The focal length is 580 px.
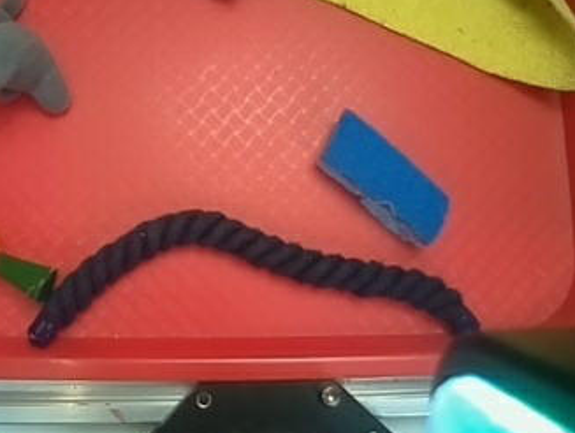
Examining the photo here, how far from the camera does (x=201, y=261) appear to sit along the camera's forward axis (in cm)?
28.4

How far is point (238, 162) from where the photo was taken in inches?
11.48

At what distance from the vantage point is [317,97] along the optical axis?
11.76 inches

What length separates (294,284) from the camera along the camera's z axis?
0.290 metres

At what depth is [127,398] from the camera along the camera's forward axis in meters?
0.273

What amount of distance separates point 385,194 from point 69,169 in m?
0.157

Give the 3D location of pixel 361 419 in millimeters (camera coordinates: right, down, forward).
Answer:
(34, 93, 274)

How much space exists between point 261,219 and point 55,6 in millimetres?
154

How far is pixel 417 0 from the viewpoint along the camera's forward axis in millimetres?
305

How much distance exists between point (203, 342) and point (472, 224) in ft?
0.485

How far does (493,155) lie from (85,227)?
0.694 ft

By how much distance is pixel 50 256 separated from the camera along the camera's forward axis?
0.276 meters

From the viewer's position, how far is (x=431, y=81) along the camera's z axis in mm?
307

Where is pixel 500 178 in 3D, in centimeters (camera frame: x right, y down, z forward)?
(11.0, -1.9, 31.0)

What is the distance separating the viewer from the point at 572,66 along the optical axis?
306 millimetres

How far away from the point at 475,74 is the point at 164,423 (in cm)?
23.4

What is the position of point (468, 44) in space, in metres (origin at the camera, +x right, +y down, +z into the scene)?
(0.095, -0.089, 0.308)

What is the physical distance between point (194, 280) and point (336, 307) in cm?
7.1
